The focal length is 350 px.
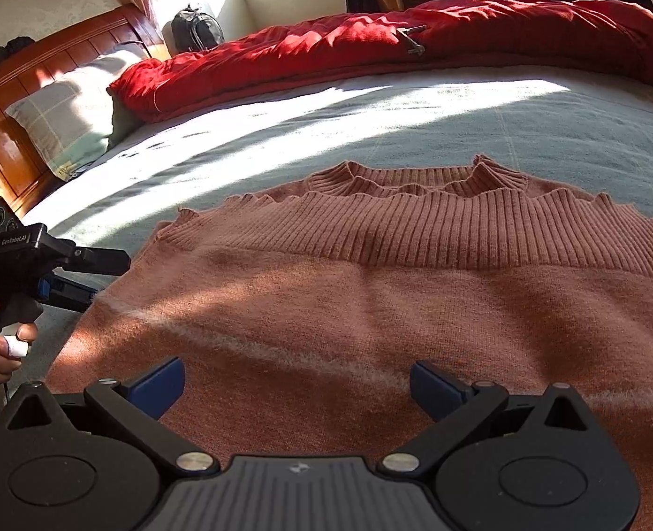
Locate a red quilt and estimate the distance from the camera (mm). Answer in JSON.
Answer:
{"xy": [357, 46], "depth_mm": 680}

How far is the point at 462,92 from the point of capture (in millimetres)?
483

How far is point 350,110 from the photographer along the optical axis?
53.1cm

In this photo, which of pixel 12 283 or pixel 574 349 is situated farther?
pixel 12 283

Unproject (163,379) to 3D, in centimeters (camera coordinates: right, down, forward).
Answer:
(-5.5, 3.8, 10.5)

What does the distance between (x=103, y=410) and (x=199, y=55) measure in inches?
58.03

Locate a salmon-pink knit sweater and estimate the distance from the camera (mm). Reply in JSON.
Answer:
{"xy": [405, 295], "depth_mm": 199}

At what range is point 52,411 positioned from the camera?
57 millimetres

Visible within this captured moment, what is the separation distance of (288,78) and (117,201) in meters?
0.509

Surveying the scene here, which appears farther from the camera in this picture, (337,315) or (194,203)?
(194,203)

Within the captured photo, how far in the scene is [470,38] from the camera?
0.578 metres

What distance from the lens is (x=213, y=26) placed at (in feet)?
5.163

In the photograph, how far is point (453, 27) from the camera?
0.580 metres

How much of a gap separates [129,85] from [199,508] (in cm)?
133.6

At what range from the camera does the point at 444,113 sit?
0.437 m

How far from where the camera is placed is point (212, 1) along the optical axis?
1.744 metres

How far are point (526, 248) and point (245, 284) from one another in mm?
187

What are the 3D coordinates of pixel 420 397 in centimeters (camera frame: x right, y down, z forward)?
(3.5, 4.8, 12.1)

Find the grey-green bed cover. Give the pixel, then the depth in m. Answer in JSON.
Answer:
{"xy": [311, 136], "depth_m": 0.485}

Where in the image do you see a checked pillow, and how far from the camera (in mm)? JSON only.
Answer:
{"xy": [67, 107], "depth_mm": 835}

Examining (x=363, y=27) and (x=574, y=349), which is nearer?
(x=574, y=349)
